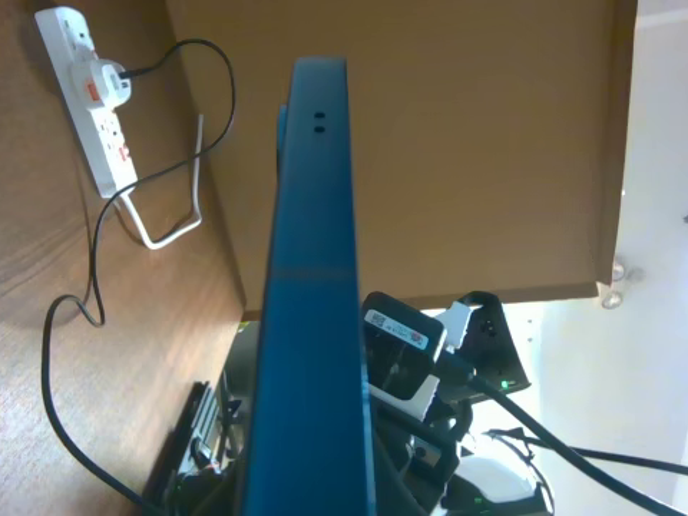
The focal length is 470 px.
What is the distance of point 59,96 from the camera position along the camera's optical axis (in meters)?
0.493

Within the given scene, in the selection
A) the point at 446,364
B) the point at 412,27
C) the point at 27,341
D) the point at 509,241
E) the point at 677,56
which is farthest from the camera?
the point at 677,56

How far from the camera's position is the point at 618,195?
36.16 inches

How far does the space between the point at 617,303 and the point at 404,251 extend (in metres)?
2.608

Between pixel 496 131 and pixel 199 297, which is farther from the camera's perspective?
pixel 496 131

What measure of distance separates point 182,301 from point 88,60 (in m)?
0.372

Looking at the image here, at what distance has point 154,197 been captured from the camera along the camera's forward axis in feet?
2.245

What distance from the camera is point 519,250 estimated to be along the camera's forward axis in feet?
3.250

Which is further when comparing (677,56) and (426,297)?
(677,56)

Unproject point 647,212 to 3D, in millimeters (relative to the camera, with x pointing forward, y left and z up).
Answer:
(2763, -1765, 263)

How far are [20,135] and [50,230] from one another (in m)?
0.093

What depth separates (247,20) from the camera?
82.4 cm

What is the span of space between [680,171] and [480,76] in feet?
8.004

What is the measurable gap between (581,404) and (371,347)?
3693 mm

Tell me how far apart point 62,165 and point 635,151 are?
9.506 feet

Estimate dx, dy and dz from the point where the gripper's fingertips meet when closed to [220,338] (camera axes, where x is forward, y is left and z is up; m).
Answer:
(0.791, 0.234, -0.122)

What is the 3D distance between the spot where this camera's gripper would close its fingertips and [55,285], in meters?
0.450

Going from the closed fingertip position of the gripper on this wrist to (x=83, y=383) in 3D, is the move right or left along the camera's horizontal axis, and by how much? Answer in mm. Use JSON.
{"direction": "left", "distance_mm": 268}

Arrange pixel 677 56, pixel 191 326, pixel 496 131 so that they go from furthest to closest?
pixel 677 56 → pixel 496 131 → pixel 191 326

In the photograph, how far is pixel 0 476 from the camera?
357 mm

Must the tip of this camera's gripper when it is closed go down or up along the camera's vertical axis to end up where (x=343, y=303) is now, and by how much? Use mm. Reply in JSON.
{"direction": "up", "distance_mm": 26}

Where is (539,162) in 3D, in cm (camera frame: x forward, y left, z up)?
(90.3, -37.3, 18.2)

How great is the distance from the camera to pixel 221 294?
3.032 ft

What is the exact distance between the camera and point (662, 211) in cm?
275.3

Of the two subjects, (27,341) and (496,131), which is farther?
(496,131)

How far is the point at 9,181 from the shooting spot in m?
0.406

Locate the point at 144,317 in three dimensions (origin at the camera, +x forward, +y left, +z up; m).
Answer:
(0.613, 0.268, -0.080)
